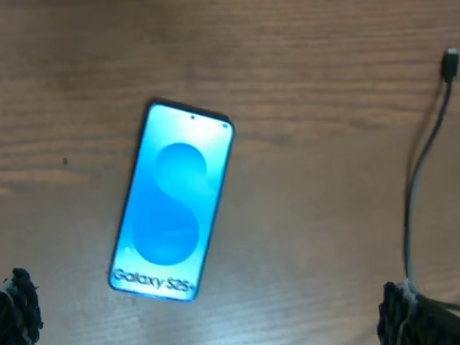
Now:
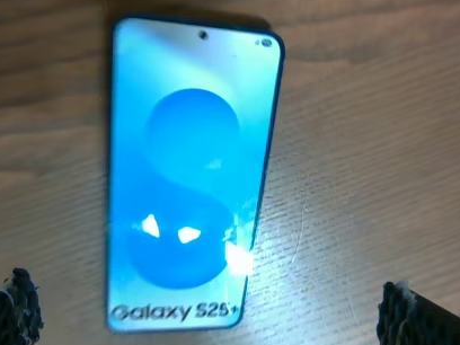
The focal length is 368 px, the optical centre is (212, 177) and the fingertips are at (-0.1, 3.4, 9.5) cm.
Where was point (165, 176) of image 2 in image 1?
[162, 189]
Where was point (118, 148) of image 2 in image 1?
[139, 169]
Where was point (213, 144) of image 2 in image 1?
[191, 174]
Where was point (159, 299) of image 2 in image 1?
[144, 269]
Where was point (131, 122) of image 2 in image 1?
[148, 157]
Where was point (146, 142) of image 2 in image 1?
[154, 169]
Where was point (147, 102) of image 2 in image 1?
[158, 147]
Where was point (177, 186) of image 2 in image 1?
[168, 197]
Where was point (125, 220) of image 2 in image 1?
[134, 213]
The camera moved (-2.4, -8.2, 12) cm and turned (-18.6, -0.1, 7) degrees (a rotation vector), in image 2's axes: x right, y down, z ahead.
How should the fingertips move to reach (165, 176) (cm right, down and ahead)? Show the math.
Same point in image 1: (162, 189)
Lens distortion: small
Corrected for the turn = (162, 189) rotated by (18.6, 0.1, -7) degrees = (155, 73)
Disparity in y = 73 - 176 = -103 px
Pixels from centre = 73 - 177 = -104 px
Depth = (focal length * move down - pixels from centre * move ahead) / disparity = (368 * (-8.2) - (-104) * 12) / (-103) = (-3017.6 - (-1248)) / (-103) = -1769.6 / (-103) = 17.2 cm
Right of the camera = (x - centre x) * depth / focal length = (165 - 212) * 17.2 / 368 = -2.2 cm
Down from the camera = (y - centre y) * depth / focal length = (176 - 177) * 17.2 / 368 = 0.0 cm
Offset = (right, down, depth) - fingertips = (-2.2, 0.0, 17.2) - (-0.1, 3.4, 9.5) = (-2.1, -3.4, 7.7) cm
Between the fingers? no
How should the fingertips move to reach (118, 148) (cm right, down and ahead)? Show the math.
Same point in image 1: (139, 169)
Lens distortion: small
Corrected for the turn = (139, 169) rotated by (18.6, 0.1, -7) degrees = (127, 54)
Disparity in y = 54 - 148 = -94 px
Pixels from centre = 54 - 177 = -123 px
Depth = (focal length * move down - pixels from centre * move ahead) / disparity = (368 * (-8.2) - (-123) * 12) / (-94) = (-3017.6 - (-1476)) / (-94) = -1541.6 / (-94) = 16.4 cm
Right of the camera = (x - centre x) * depth / focal length = (118 - 212) * 16.4 / 368 = -4.2 cm
Down from the camera = (y - centre y) * depth / focal length = (148 - 177) * 16.4 / 368 = -1.3 cm
Offset = (right, down, depth) - fingertips = (-4.2, -1.3, 16.4) - (-0.1, 3.4, 9.5) = (-4.1, -4.7, 6.9) cm
Between the fingers? no
